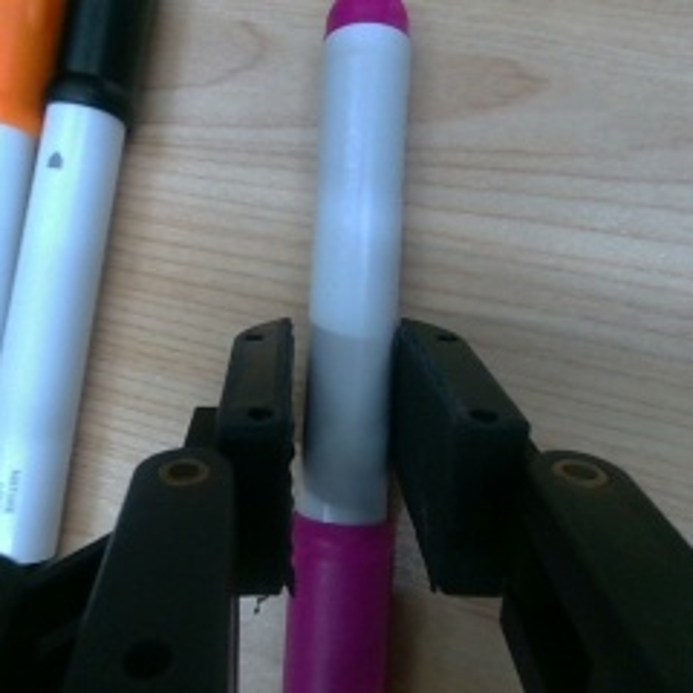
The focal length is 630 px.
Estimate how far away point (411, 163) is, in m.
0.12
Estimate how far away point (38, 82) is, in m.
0.12
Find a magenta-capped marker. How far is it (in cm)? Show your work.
Position in the image: (359, 218)
Edges: (309, 344), (390, 349)
Size in the image = sqrt((390 - 309)**2 + (349 - 344)**2) = 81 px
Physical size ~ 1.2 cm
Distance from the camera = focal length * physical size / size in the image = 630 * 1.2 / 81 = 9.3 cm
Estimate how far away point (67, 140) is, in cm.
11.0
